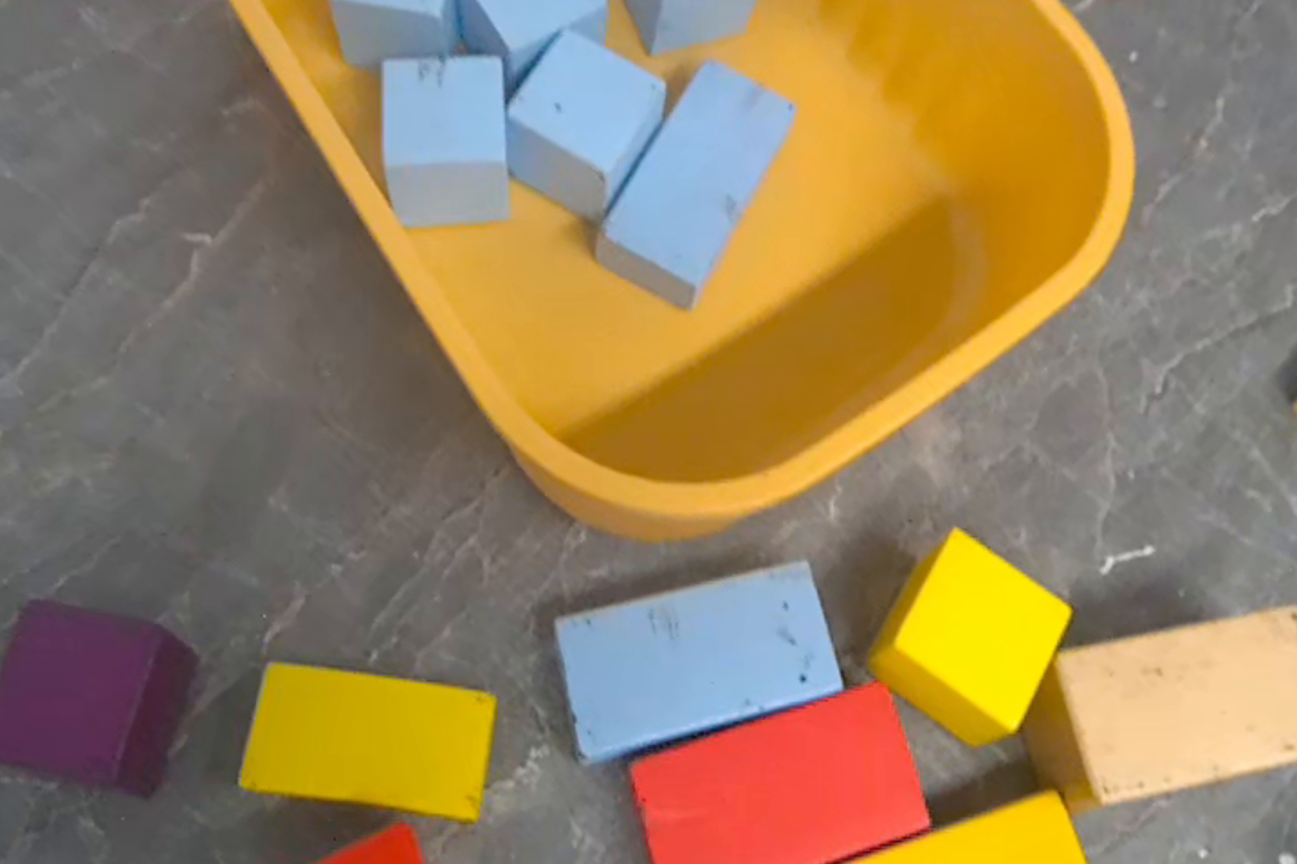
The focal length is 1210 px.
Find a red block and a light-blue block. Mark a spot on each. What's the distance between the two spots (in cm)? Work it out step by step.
Red block: at (787, 794), depth ≈ 25.8 cm
Light-blue block: at (689, 659), depth ≈ 26.8 cm
Offset in the image plane ≈ 3.2 cm
Depth offset = 26.8 - 25.8 = 1.0 cm
Total distance = √(offset in the image plane² + depth offset²) = √(3.2² + 1.0²) = 3.4 cm
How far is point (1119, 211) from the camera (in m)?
0.265
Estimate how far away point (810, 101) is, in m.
0.345
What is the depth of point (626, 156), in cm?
30.5
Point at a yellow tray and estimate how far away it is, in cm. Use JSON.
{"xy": [942, 208], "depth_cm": 33.4}
